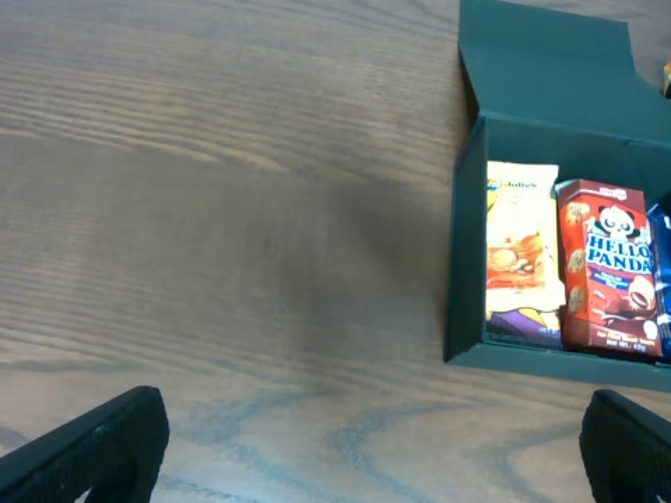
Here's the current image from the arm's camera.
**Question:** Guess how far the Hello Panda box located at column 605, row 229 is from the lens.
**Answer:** Around 0.358 meters

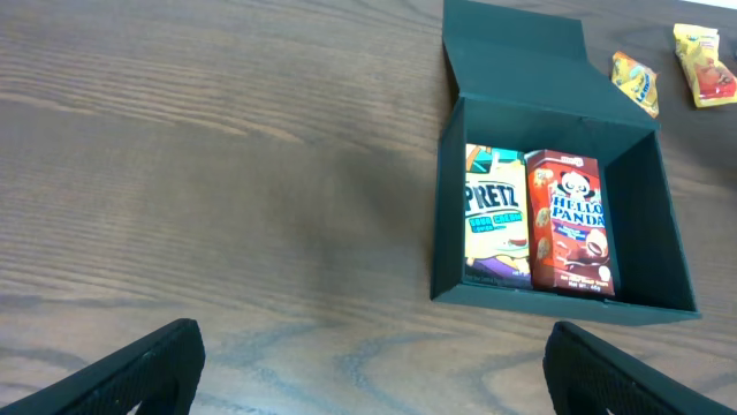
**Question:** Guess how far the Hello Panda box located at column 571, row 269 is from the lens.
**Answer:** Around 0.327 meters

